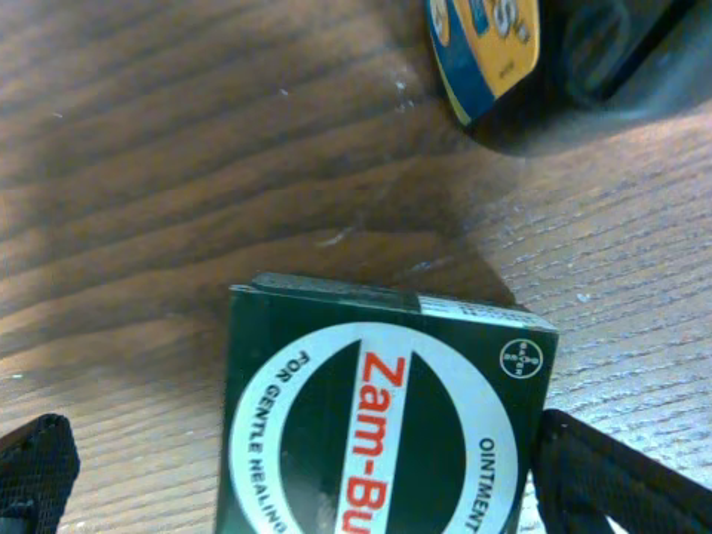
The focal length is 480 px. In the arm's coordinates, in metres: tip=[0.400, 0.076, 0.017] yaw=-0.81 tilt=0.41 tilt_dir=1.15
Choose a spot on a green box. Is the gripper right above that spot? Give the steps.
Green box: at (387, 387)
Going straight down, the gripper lands at: (287, 437)
Error right in the picture ~ 0.020 m
Error up in the picture ~ 0.012 m
Picture right, in the arm's axes = (cos(yaw), sin(yaw)) = (cos(-0.81), sin(-0.81)) = (0.689, -0.724)
Picture up, in the arm's axes = (-sin(yaw), cos(yaw)) = (0.724, 0.689)
Move = error right * picture right + error up * picture up = 0.020 * (0.689, -0.724) + 0.012 * (0.724, 0.689) = (0.022, -0.006) m
New position = tip + move = (0.400, 0.076) + (0.022, -0.006) = (0.422, 0.070) m
Length of the move = sqrt(0.022**2 + (-0.006)**2) = 0.023 m
Lined up (within 0.02 m)? 0.023 >= 0.02, so no
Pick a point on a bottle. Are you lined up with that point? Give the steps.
Bottle: at (565, 71)
Going straight down, the gripper lands at: (287, 437)
Error right in the picture ~ 0.040 m
Error up in the picture ~ 0.062 m
Picture right, in the arm's axes = (cos(yaw), sin(yaw)) = (cos(-0.81), sin(-0.81)) = (0.689, -0.724)
Picture up, in the arm's axes = (-sin(yaw), cos(yaw)) = (0.724, 0.689)
Move = error right * picture right + error up * picture up = 0.040 * (0.689, -0.724) + 0.062 * (0.724, 0.689) = (0.072, 0.014) m
New position = tip + move = (0.400, 0.076) + (0.072, 0.014) = (0.472, 0.090) m
Length of the move = sqrt(0.072**2 + 0.014**2) = 0.073 m
Lined up (within 0.02 m)? 0.073 >= 0.02, so no
